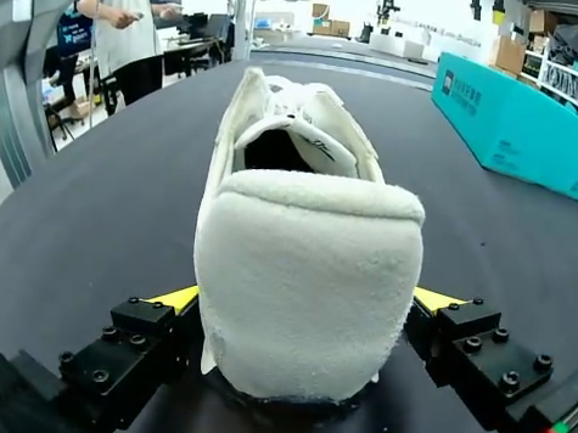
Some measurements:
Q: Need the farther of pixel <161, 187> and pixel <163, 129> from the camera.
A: Pixel <163, 129> is more distant.
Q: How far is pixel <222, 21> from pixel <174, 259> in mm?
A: roughly 2443 mm
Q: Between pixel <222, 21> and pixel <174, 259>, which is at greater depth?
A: I'd go with pixel <222, 21>.
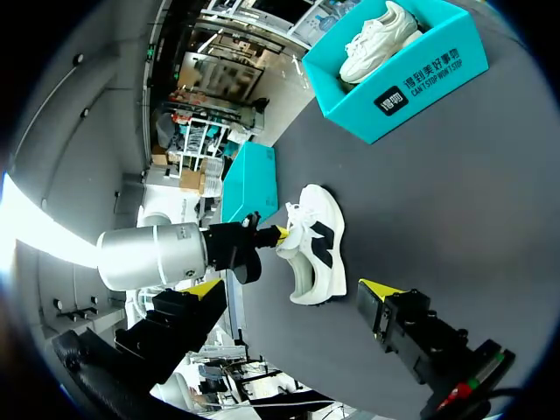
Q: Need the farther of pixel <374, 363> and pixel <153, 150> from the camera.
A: Pixel <153, 150> is more distant.
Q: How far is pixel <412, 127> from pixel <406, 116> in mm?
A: roughly 24 mm
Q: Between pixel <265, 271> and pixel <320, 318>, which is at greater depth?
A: I'd go with pixel <265, 271>.
